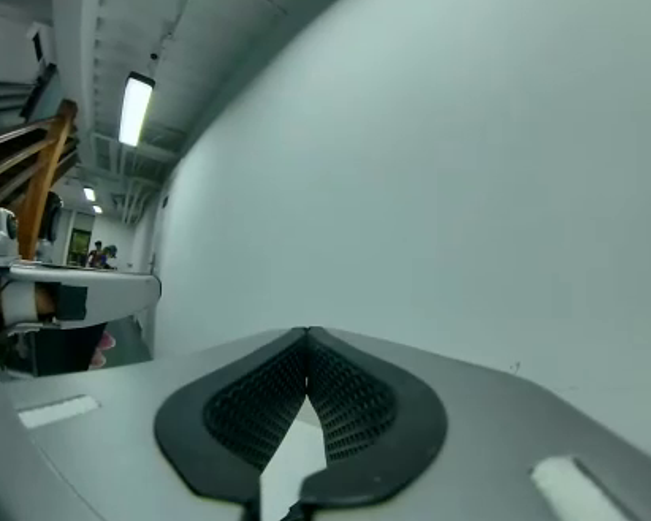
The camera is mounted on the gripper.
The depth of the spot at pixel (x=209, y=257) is 118.7 centimeters.
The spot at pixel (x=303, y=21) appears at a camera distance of 79.8 centimeters.
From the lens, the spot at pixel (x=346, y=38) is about 59.6 centimeters away.
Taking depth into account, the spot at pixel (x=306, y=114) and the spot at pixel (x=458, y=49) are 51.2 centimeters apart.
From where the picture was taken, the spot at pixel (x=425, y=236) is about 43.1 centimeters away.
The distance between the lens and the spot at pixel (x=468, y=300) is 37.3 centimeters.
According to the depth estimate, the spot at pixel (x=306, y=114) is 71.3 centimeters from the camera.
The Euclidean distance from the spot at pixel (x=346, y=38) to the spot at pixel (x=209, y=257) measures 117.4 centimeters.
